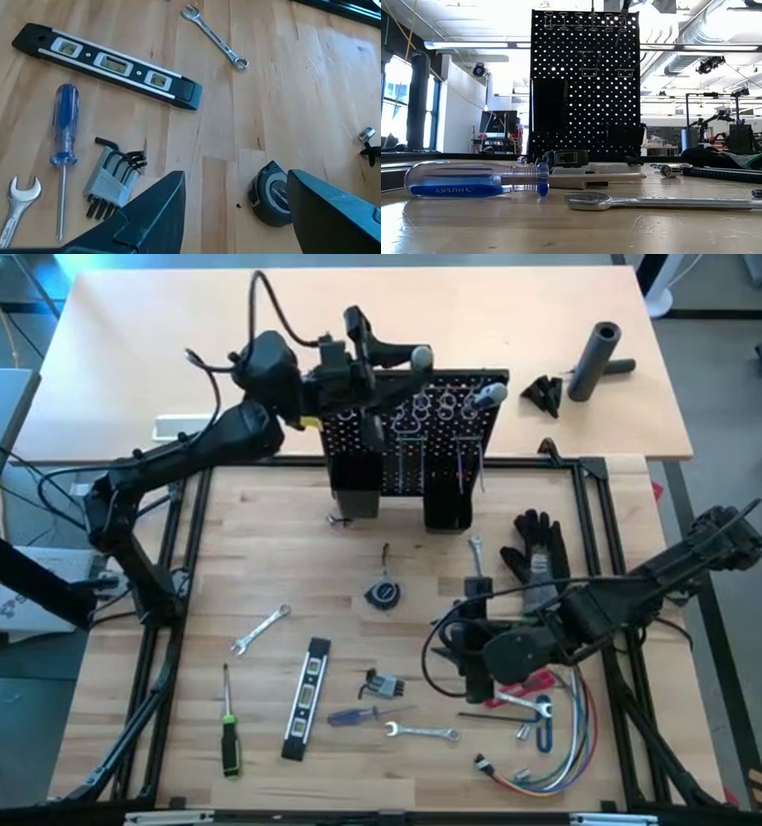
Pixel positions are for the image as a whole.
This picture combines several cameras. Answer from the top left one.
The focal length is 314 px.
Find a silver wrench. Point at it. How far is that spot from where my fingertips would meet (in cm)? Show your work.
Where the fingertips would meet: pixel (239, 182), depth ≈ 10.9 cm
Silver wrench: pixel (213, 36), depth ≈ 48.0 cm
Ahead = object depth − fingertip depth = 48.0 − 10.9 = 37.1 cm
Right of the fingertips ≈ -0.4 cm
Down from the fingertips ≈ -16.0 cm
Straight-line distance = √(ahead² + right² + down²) = √(37.1² + (-0.4)² + (-16.0)²) = 40.4 cm
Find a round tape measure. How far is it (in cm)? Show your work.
Pixel: (270, 195)
Edges: (265, 165), (271, 225)
Span in pixels = √((271 − 265)² + (225 − 165)²) = 60 px
Actual span ≈ 6.8 cm
Distance from the camera = focal length × actual span / span in pixels = 314 × 6.8 / 60 = 35.6 cm
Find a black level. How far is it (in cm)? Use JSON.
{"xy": [108, 64], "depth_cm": 38.1}
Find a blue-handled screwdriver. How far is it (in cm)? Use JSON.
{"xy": [65, 138], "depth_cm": 31.7}
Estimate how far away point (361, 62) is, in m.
0.580
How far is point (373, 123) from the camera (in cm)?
50.8
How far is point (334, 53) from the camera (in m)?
0.567
